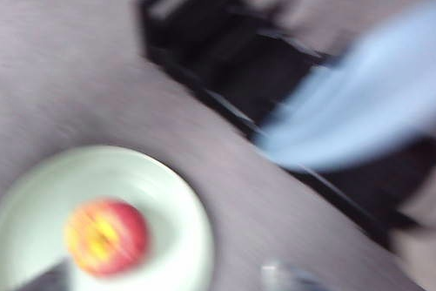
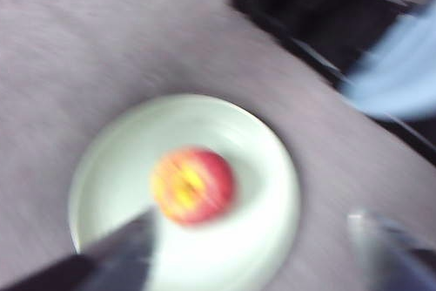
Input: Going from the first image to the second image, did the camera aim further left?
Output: yes
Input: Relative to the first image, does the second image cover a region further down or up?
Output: down
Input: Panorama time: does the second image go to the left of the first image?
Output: yes
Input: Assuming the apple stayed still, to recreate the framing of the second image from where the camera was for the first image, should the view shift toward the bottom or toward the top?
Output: toward the bottom
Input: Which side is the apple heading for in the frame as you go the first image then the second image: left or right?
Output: right
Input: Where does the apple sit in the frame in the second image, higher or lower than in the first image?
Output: higher
